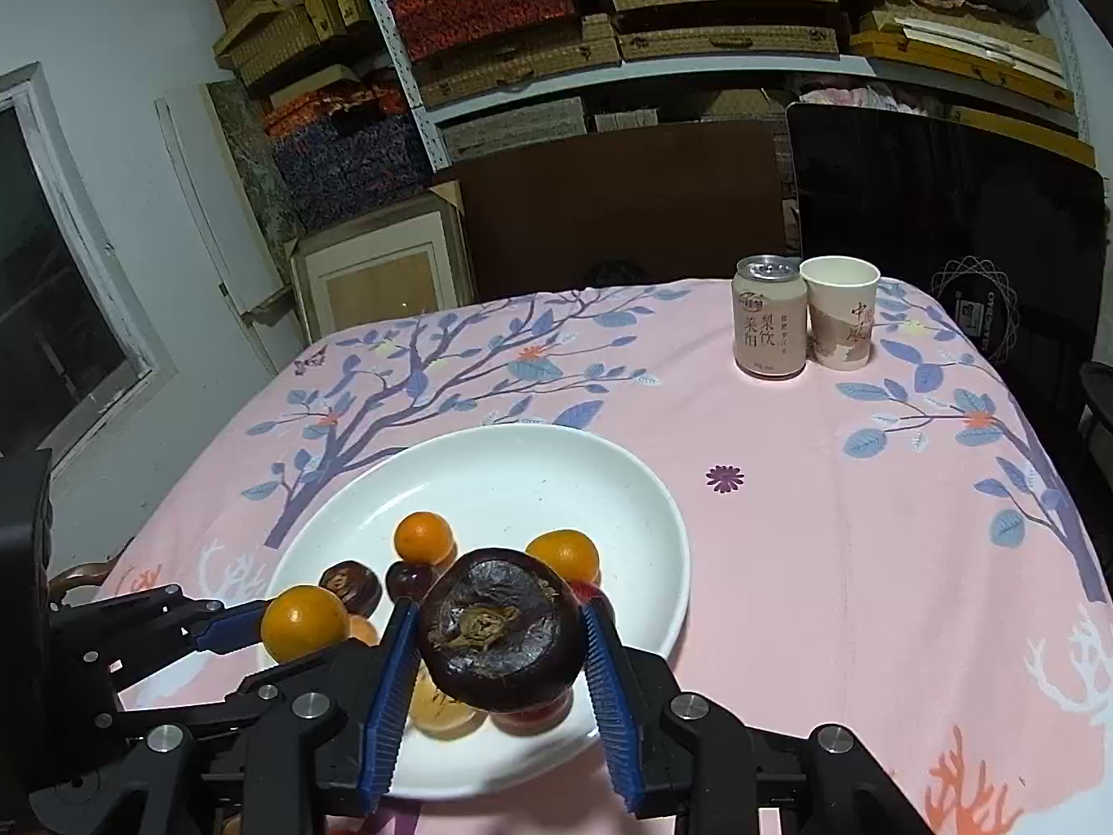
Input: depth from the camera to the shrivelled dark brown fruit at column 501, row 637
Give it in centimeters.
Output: Roughly 10.8 centimeters from the viewpoint.
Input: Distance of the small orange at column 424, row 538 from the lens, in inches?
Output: Close to 11.7 inches.
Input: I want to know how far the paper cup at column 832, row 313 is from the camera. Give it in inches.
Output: Maybe 12.7 inches.
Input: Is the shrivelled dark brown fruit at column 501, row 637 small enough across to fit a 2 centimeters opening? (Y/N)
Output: N
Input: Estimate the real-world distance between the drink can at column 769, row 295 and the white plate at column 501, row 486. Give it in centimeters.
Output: roughly 25.3 centimeters
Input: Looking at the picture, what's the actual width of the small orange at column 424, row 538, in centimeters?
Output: I'd estimate 3.6 centimeters.
